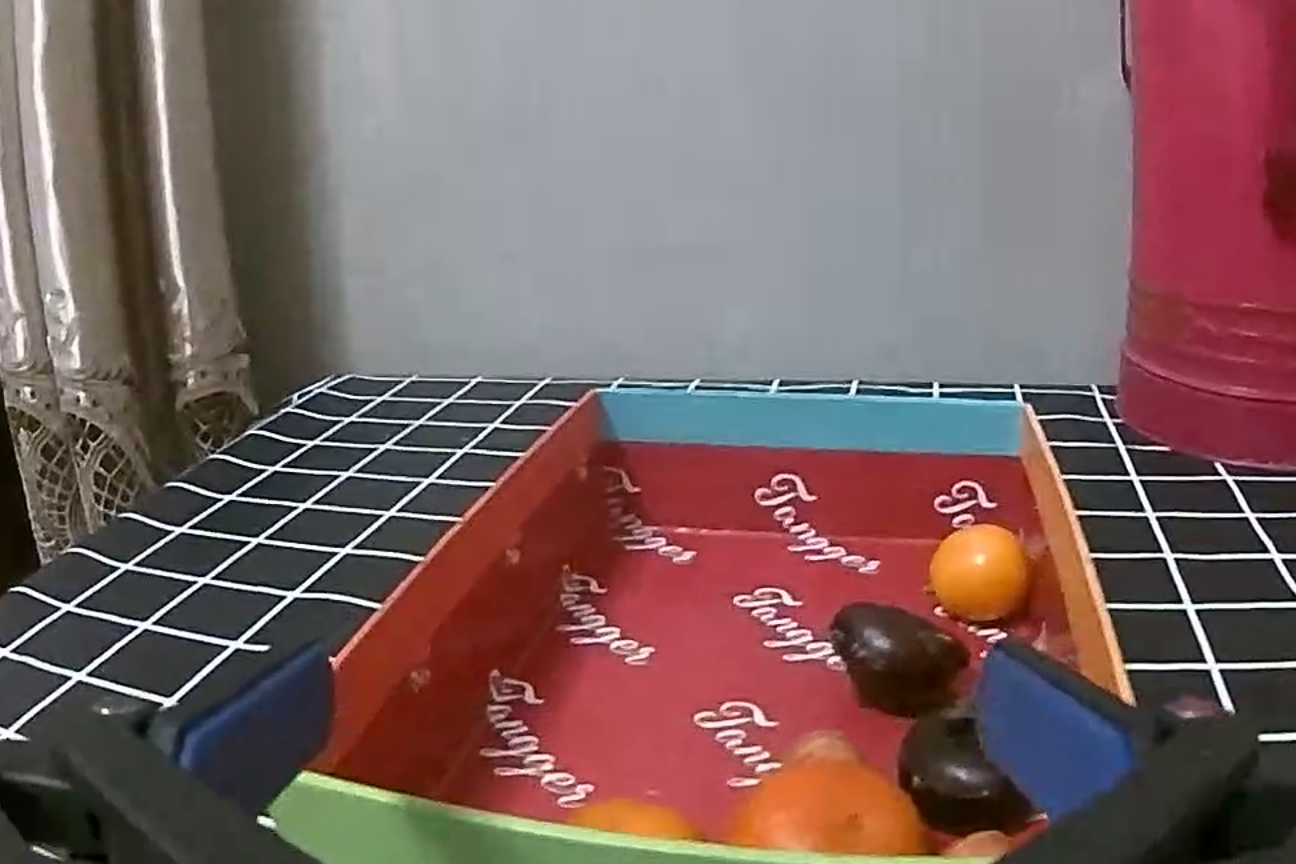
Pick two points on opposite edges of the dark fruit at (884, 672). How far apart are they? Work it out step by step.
True size ~ 3.0 cm
Edges: (868, 707), (913, 613)
Apparent size = sqrt((913 - 868)**2 + (707 - 613)**2) = 104 px
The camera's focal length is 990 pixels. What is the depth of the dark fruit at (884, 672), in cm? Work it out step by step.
Depth = focal length * true size / apparent size = 990 * 3.0 / 104 = 28.6 cm
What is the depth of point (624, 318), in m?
0.64
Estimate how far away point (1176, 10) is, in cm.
38.6
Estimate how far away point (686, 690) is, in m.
0.29
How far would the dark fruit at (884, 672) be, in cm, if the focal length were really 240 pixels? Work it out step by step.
Depth = focal length * true size / apparent size = 240 * 3.0 / 104 = 6.9 cm
